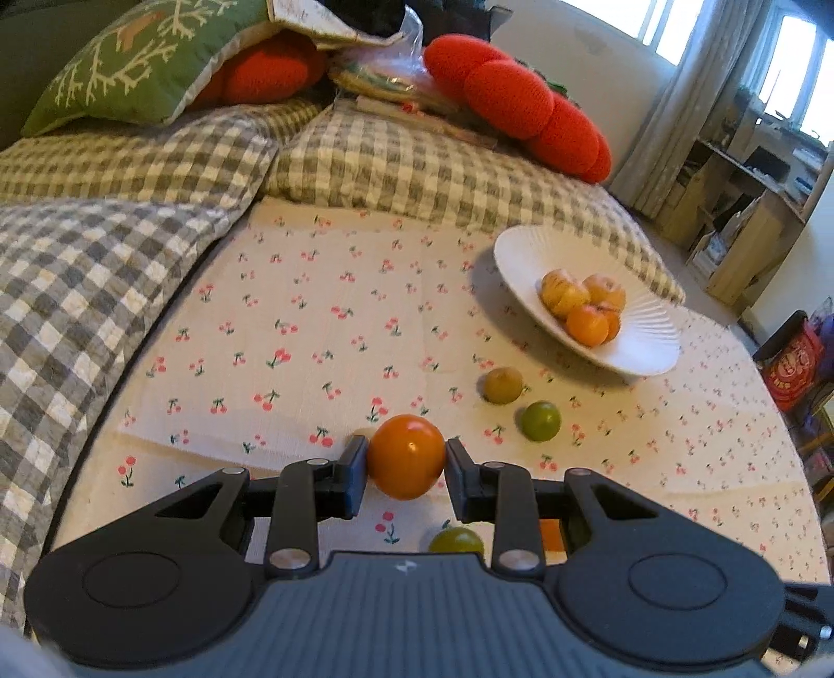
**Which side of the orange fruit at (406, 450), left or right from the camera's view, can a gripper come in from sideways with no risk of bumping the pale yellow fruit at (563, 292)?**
left

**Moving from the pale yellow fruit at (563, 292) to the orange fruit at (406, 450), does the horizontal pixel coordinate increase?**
no

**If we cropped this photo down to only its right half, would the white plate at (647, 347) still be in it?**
yes

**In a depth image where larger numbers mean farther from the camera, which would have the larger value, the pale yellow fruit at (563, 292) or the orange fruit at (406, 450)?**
the pale yellow fruit

